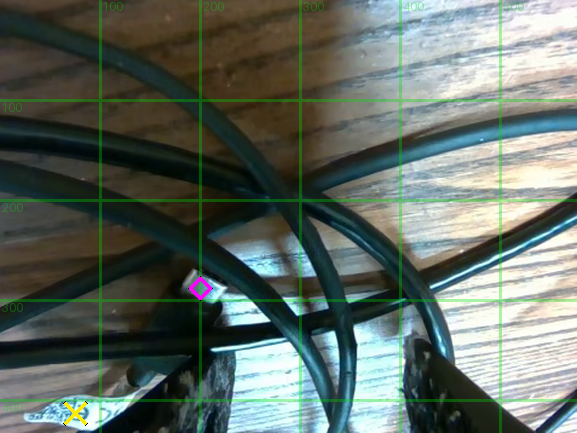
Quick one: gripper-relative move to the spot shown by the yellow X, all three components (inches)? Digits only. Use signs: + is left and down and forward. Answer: 2.3, 0.5, -0.3
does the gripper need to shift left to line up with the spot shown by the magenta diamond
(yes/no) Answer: Yes
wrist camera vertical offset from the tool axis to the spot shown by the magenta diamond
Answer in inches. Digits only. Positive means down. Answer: -0.9
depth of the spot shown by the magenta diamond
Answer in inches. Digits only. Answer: 3.2
